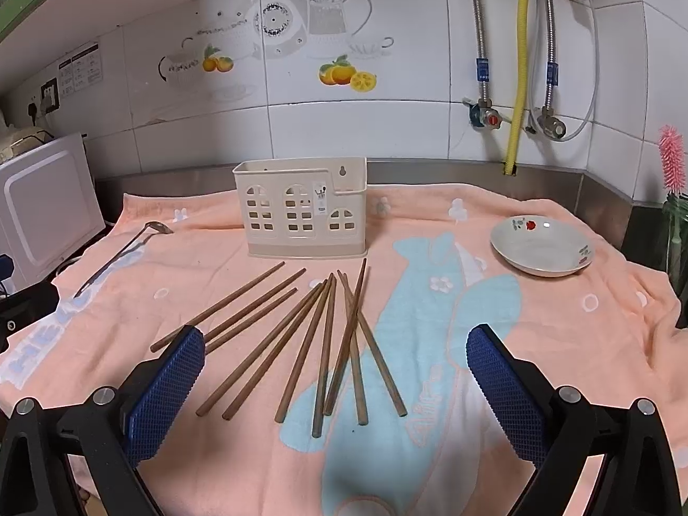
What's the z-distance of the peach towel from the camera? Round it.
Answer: 29 centimetres
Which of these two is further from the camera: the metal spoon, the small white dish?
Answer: The metal spoon
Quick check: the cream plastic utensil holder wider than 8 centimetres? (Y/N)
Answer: Y
